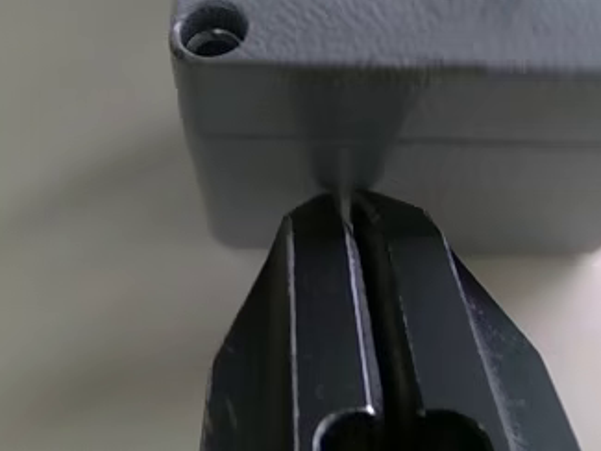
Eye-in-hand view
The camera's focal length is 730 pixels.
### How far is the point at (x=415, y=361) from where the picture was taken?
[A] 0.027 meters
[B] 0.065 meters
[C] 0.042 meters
[B] 0.065 meters

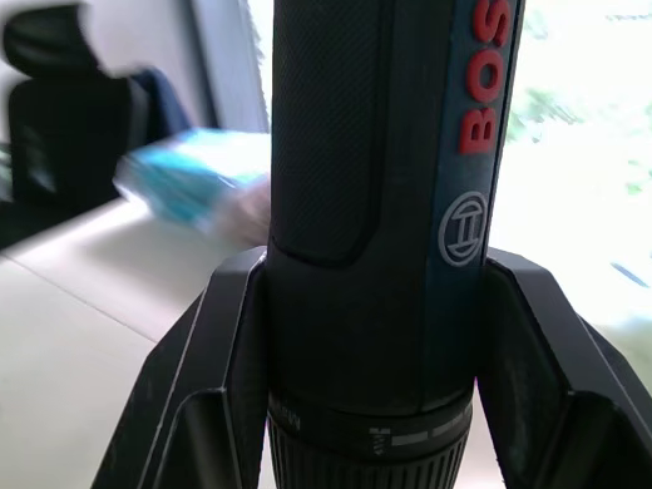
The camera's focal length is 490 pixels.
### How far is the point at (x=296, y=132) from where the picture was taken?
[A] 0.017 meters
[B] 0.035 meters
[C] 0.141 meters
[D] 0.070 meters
[D] 0.070 meters

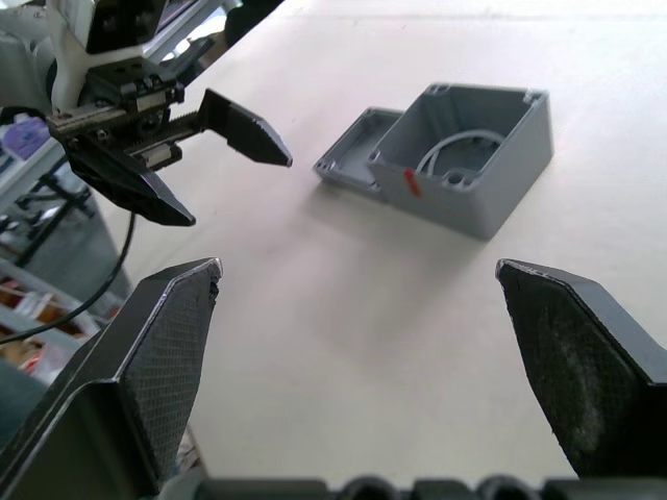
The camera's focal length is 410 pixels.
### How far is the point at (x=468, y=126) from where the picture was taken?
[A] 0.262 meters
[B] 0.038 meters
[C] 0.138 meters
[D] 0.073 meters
[A] 0.262 meters

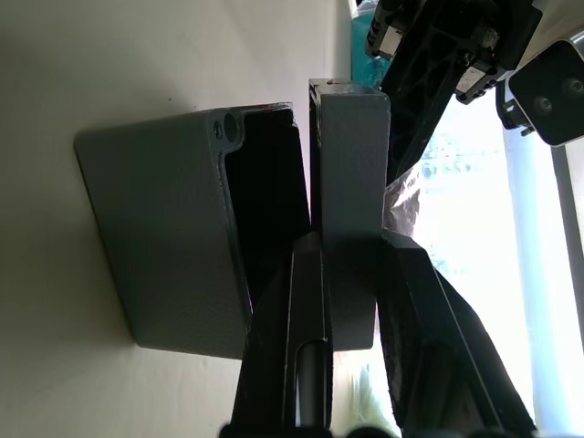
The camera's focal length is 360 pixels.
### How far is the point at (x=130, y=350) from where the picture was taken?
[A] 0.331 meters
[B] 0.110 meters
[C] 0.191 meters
[B] 0.110 meters

